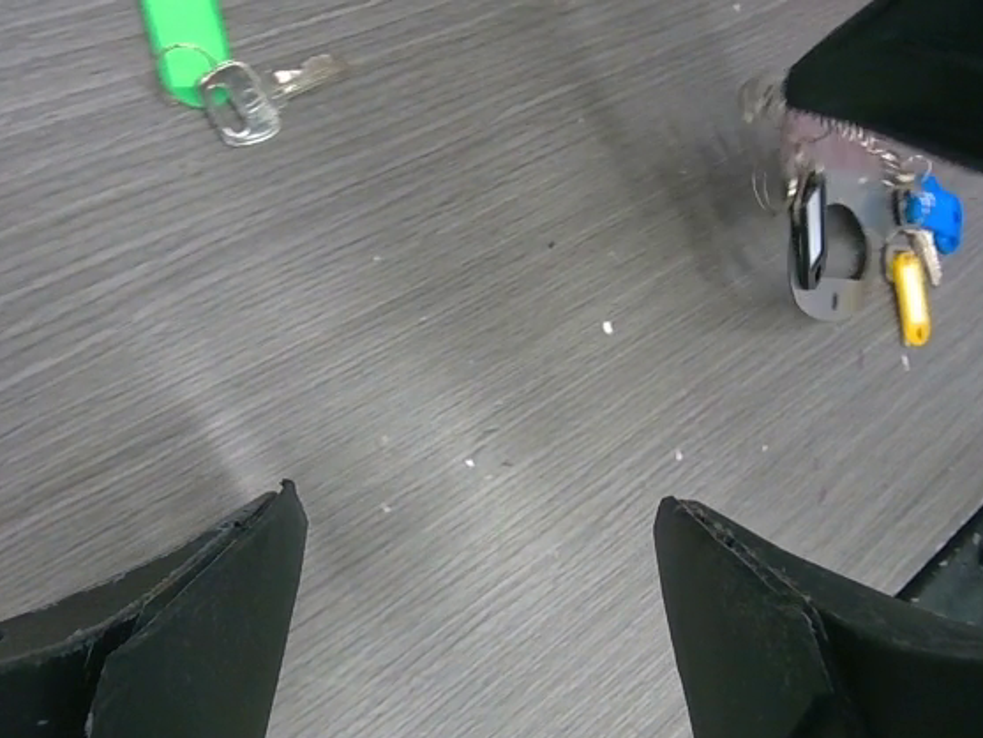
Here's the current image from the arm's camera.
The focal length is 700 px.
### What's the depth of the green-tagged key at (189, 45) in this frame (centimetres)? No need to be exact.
21 cm.

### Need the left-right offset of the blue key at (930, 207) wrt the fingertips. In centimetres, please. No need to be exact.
Right by 22 cm.

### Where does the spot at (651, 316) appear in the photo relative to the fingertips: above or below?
Above.

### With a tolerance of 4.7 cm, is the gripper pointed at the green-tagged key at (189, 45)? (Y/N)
N.

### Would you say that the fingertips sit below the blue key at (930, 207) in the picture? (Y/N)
Y.

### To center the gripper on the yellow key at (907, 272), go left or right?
Right.

